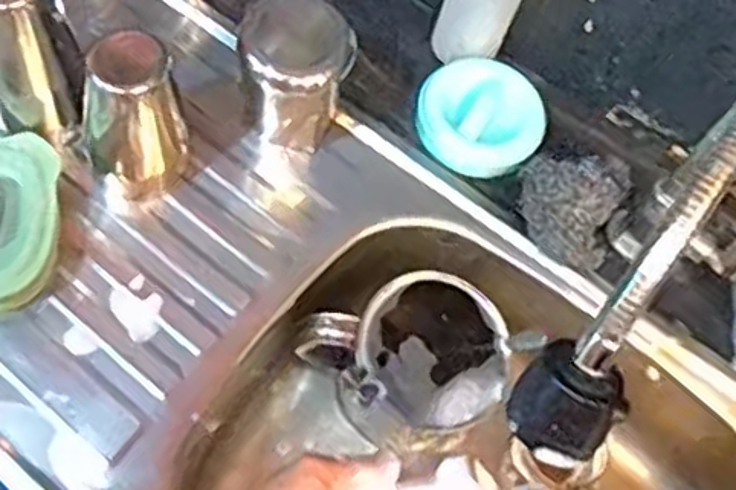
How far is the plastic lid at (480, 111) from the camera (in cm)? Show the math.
Opposite edges: (413, 118), (547, 118)
Actual size ≈ 11.3 cm
Apparent size = 547 - 413 = 134 px
Focal length ≈ 910 px
Depth = focal length × actual size / apparent size = 910 × 11.3 / 134 = 76.7 cm
